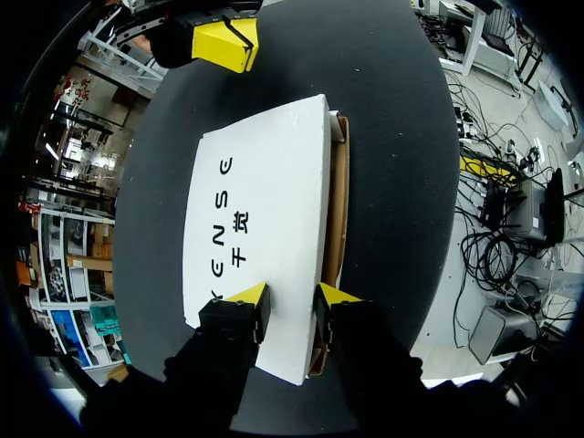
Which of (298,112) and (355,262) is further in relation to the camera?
(355,262)

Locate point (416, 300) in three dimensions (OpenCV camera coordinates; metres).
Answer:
(0.098, 0.069, 0.119)

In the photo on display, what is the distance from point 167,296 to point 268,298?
23.1cm

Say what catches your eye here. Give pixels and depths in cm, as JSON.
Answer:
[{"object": "brown cardboard strip", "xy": [337, 210], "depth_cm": 11.9}, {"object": "white lid", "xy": [265, 210], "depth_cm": 11.3}]

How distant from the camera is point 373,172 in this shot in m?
0.144

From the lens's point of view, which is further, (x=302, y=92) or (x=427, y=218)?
(x=302, y=92)

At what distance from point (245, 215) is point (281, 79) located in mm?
180

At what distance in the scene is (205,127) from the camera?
0.232 m

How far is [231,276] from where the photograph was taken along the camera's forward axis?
4.78 inches

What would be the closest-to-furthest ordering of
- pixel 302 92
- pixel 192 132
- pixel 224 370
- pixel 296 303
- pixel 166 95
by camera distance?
pixel 224 370 → pixel 296 303 → pixel 302 92 → pixel 192 132 → pixel 166 95

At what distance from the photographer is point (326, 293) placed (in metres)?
0.092

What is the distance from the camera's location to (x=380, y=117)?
14.5cm

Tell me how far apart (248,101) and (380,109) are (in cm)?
15.5

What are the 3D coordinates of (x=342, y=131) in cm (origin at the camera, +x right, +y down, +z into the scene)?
(3.3, -5.6, 12.0)

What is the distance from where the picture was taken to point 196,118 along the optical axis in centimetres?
24.7

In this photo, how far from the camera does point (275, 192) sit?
111 mm

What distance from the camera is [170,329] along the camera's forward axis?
22.5 centimetres

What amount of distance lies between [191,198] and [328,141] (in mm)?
129
